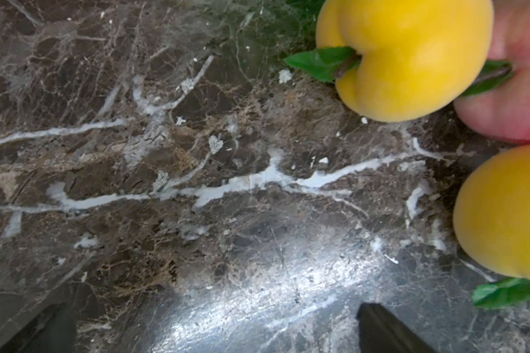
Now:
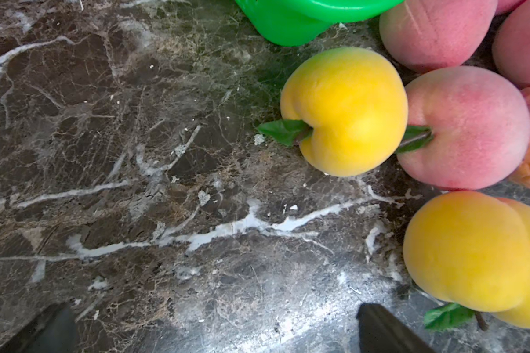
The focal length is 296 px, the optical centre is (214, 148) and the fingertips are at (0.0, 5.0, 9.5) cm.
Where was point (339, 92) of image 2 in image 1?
out of view
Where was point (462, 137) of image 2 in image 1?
out of view
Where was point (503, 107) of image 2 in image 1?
out of view
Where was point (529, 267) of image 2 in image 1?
out of view
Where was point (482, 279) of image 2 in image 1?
out of view
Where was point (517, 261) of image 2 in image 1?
out of view
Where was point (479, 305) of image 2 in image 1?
out of view
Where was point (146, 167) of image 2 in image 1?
[145, 105]
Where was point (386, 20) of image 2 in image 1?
out of view
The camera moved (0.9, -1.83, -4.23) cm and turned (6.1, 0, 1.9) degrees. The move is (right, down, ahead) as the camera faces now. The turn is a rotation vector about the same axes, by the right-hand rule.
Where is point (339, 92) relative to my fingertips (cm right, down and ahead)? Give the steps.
In image 1: out of view, so can't triangulate
Depth by eye ≈ 17.9 cm
Right of the camera ≈ 7.6 cm
Down from the camera ≈ -3.2 cm
From the fingertips = (right, down, depth) - fingertips = (7.6, -3.2, 17.9) - (0.0, 5.0, 9.5) = (7.6, -8.2, 8.4) cm
Between the fingers? no
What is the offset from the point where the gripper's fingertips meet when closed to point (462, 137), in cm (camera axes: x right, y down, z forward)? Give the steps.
In image 1: out of view, so can't triangulate
Depth by eye ≈ 18.8 cm
Right of the camera = (x - centre x) · depth / focal length = (462 - 214) · 18.8 / 296 = 15.8 cm
Down from the camera = (y - centre y) · depth / focal length = (137 - 148) · 18.8 / 296 = -0.7 cm
From the fingertips = (right, down, depth) - fingertips = (15.8, -0.7, 18.8) - (0.0, 5.0, 9.5) = (15.8, -5.7, 9.3) cm
Between the fingers? no
